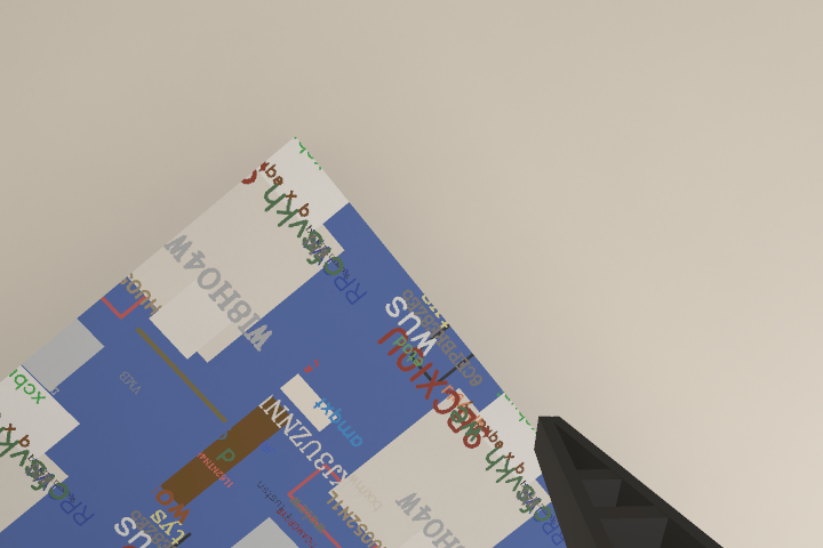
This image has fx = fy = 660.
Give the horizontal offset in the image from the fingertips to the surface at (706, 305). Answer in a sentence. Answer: To line the gripper up with the surface at (706, 305), it needs to move 4in to the right.
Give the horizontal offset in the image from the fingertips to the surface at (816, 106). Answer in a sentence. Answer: To line the gripper up with the surface at (816, 106), it needs to move 5in to the right.
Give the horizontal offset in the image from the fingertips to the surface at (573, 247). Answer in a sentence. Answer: To line the gripper up with the surface at (573, 247), it needs to move 3in to the right.
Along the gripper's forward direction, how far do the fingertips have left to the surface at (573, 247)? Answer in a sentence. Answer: The forward offset of the surface at (573, 247) from the gripper's fingertips along the gripper's pointing direction is 2in.
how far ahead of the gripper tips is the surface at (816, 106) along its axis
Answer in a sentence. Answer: Counting only the direction the gripper points, the surface at (816, 106) is ahead of the jaw tips by 3in.
